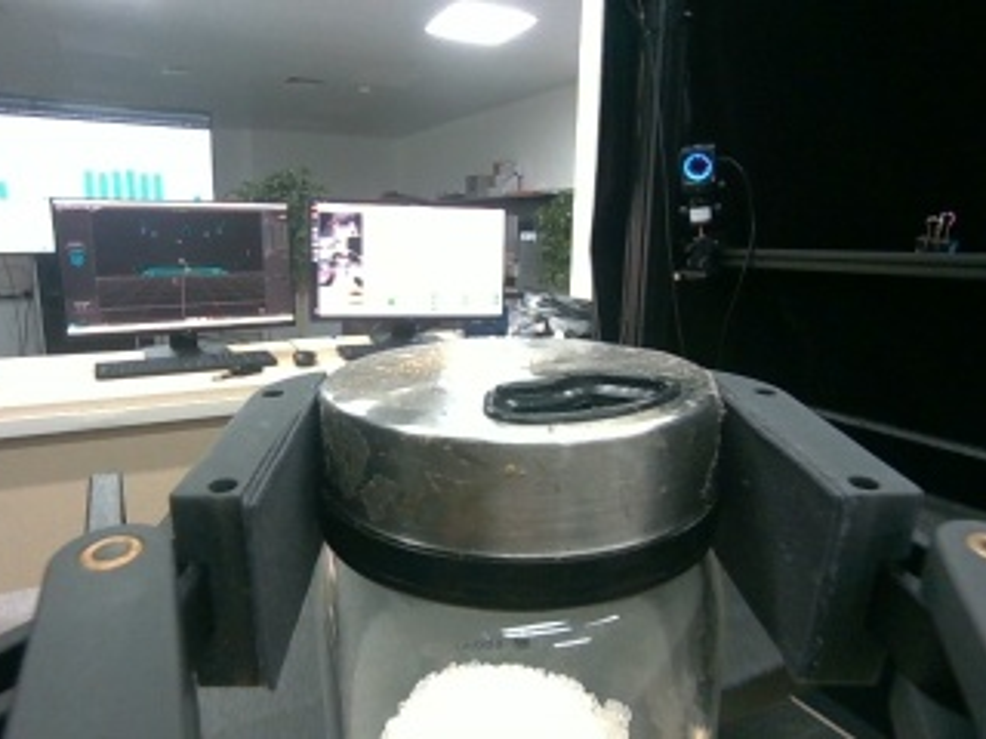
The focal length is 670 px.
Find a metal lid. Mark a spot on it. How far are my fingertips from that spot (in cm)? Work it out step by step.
Where the fingertips would meet: at (519, 408), depth ~ 11.2 cm
Metal lid: at (519, 448), depth ~ 7.2 cm
Forward = object depth - fingertip depth = 7.2 - 11.2 = -4.0 cm
Right of the fingertips ~ -0.4 cm
Down from the fingertips ~ 0.2 cm
Distance = sqrt(forward**2 + right**2 + down**2) = sqrt((-4.0)**2 + (-0.4)**2 + 0.2**2) = 4.0 cm
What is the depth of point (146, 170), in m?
3.633
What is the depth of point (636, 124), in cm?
131.5
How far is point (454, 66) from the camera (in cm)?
461.0
